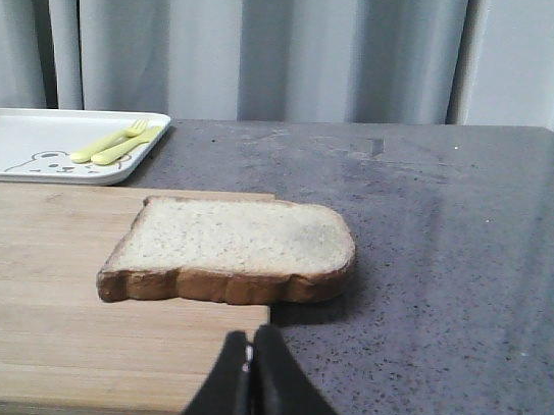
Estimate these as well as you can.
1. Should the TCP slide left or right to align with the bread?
left
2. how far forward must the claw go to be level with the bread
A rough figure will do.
roughly 17 centimetres
